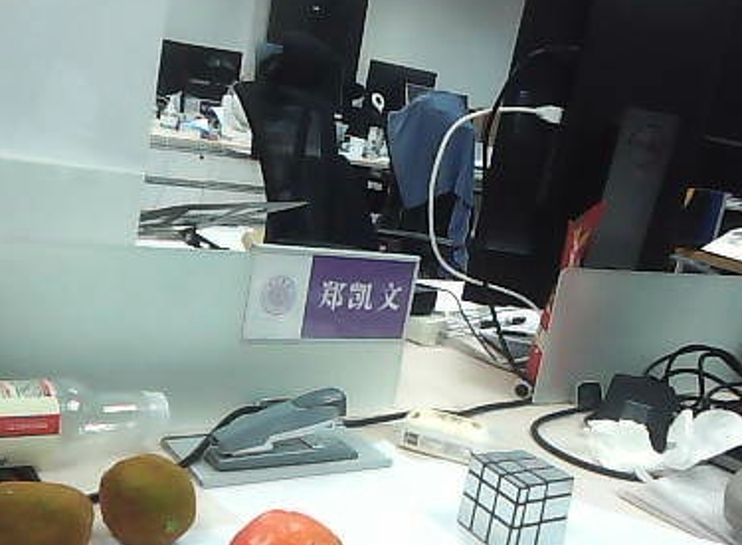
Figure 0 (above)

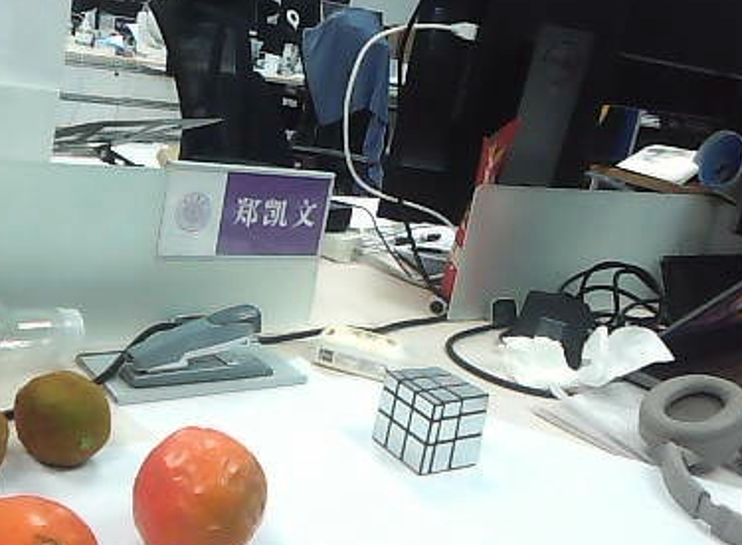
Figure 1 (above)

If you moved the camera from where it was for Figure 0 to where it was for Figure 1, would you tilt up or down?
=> down
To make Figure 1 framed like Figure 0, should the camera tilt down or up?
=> up
